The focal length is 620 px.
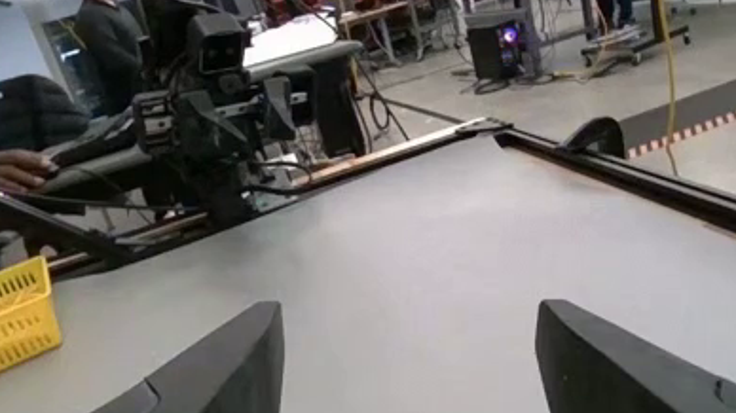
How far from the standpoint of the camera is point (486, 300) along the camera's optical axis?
17.48 inches

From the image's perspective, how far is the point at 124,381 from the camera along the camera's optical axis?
1.563ft

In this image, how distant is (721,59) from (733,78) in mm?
455

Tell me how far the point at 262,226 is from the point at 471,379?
399 mm

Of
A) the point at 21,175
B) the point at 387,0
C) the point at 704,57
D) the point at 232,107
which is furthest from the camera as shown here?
the point at 387,0

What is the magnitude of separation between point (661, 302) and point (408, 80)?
499.1cm

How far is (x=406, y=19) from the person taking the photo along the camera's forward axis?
5.274 metres

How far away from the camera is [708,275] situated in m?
0.399

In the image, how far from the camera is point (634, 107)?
3347 mm

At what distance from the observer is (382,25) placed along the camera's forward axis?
512.1cm

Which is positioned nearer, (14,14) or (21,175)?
(21,175)

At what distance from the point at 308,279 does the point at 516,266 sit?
0.185 m

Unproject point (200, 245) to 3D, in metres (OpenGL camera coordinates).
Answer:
(-0.195, -0.046, -0.714)

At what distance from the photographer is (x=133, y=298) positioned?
62.6 cm

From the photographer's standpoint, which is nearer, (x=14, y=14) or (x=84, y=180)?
(x=84, y=180)

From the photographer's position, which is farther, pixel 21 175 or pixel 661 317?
pixel 21 175

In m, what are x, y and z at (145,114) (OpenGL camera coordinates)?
(-0.214, 0.088, -0.590)

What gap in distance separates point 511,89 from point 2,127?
314.7cm

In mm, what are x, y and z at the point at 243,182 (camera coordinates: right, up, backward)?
(-149, 28, -741)

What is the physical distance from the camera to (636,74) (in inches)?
154.27

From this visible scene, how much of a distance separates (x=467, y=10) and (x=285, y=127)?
474.0cm

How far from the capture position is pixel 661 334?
0.357 metres

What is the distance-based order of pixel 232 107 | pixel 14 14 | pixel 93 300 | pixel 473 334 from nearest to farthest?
pixel 473 334
pixel 232 107
pixel 93 300
pixel 14 14
